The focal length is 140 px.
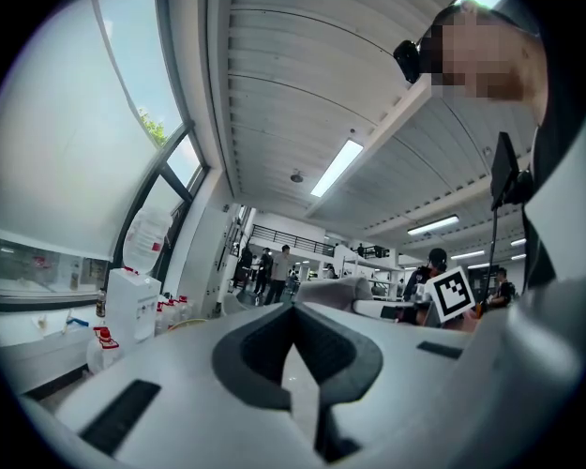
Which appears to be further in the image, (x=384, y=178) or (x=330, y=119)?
(x=384, y=178)

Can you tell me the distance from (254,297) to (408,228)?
447.5 cm

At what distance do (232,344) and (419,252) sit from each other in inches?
227.75

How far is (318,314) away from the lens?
0.281 feet

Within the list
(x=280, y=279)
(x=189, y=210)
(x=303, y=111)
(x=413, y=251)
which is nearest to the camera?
(x=303, y=111)

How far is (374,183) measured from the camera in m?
2.238

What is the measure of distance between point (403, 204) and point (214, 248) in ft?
11.881

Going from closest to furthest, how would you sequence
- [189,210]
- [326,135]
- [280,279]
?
1. [326,135]
2. [189,210]
3. [280,279]

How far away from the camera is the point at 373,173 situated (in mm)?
2042

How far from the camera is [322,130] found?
1555mm

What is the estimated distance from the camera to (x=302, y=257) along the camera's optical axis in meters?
4.083

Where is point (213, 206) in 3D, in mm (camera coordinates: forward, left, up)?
(2338, 1433, 499)

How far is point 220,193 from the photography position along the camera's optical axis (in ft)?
8.281

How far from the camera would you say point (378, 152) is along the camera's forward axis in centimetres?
164.2

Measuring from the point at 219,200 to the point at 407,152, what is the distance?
127.22 inches

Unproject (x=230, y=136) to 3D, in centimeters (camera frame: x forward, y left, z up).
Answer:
(177.9, 94.1, 147.2)

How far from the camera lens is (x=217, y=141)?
165.6 cm

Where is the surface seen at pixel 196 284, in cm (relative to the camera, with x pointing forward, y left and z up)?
(172.5, 136.5, -71.2)

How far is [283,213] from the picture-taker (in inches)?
143.60

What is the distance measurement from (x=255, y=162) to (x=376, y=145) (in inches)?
77.19

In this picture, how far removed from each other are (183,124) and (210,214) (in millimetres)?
1310

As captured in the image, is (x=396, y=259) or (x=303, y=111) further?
(x=396, y=259)

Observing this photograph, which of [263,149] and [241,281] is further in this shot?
[241,281]
